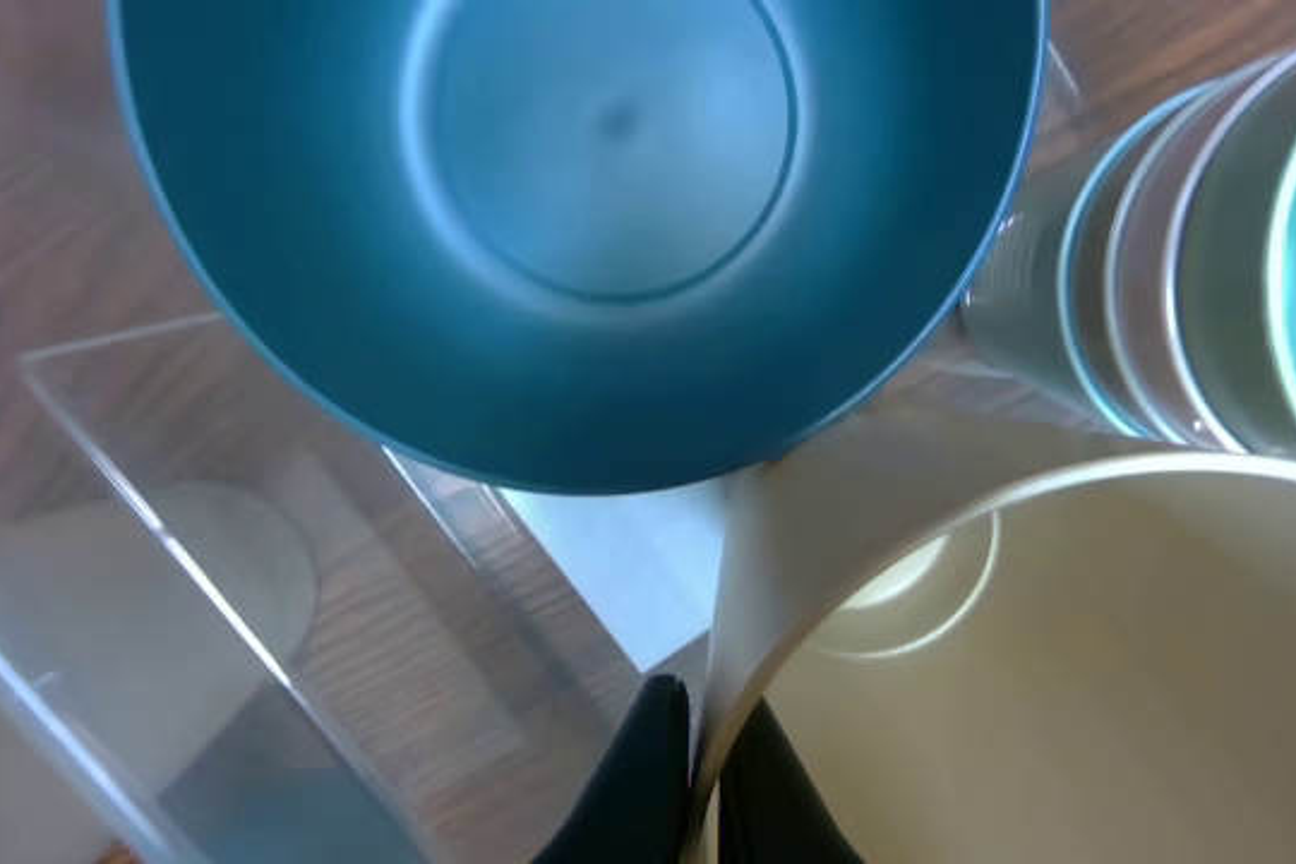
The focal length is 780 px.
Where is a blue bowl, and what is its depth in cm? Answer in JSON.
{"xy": [586, 229], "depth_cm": 20.8}
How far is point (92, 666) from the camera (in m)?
0.262
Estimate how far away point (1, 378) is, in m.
0.246
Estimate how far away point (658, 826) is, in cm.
6.1
